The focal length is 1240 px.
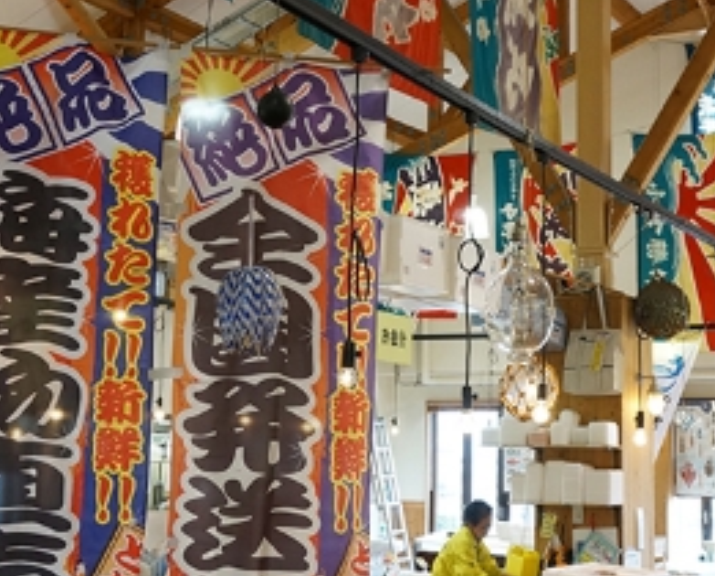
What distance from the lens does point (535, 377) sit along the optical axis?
733 cm

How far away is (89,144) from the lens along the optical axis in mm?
4067

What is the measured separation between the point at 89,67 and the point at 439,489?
14027 mm

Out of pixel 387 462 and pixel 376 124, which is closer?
pixel 376 124

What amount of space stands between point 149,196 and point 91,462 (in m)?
0.89

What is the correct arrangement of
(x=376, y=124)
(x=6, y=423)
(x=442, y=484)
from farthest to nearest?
(x=442, y=484) → (x=376, y=124) → (x=6, y=423)

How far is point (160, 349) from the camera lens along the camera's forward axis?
8254mm

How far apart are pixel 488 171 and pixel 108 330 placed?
43.7 feet

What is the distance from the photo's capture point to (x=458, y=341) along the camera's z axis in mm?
16998

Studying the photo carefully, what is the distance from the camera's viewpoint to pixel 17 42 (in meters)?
4.04

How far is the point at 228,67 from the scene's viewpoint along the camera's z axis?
4.41m

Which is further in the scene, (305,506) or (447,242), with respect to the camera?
(447,242)

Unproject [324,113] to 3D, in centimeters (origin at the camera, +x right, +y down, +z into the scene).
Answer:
(-12, -64, 451)

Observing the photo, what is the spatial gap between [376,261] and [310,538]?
1.07 m

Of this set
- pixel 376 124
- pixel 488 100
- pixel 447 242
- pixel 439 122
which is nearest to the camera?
pixel 376 124

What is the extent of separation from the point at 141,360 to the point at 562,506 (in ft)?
15.4

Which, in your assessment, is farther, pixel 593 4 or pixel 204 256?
pixel 593 4

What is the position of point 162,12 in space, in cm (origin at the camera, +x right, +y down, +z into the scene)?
(-186, -265, 1190)

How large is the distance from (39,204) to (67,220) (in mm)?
100

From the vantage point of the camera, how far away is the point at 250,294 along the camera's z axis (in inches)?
167

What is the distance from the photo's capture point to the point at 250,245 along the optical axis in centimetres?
438

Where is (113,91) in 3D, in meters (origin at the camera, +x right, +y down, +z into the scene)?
(-0.81, -0.65, 4.12)

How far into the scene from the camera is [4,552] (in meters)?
3.84
